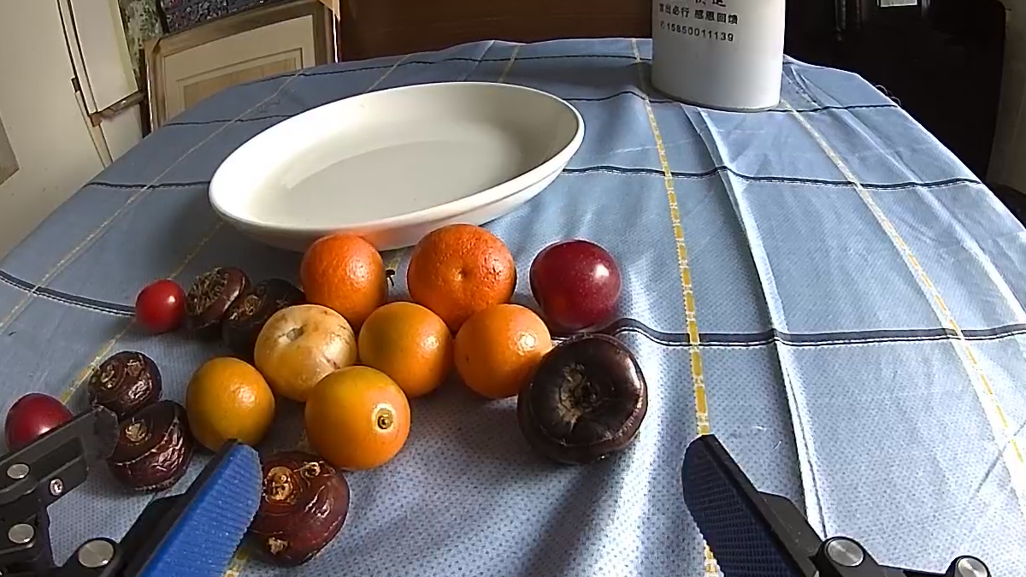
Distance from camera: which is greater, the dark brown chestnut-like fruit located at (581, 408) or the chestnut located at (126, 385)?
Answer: The chestnut
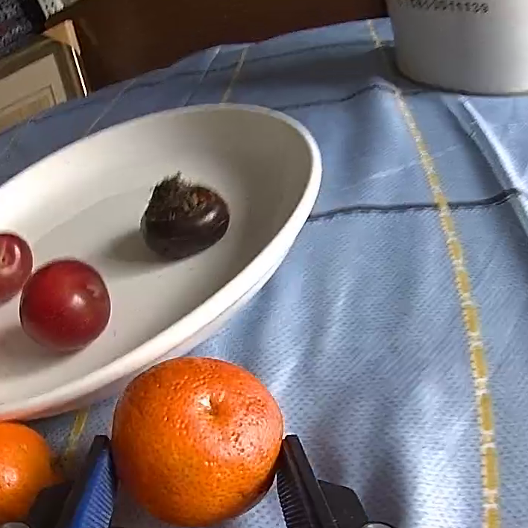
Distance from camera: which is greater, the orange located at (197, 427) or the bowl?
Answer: The bowl
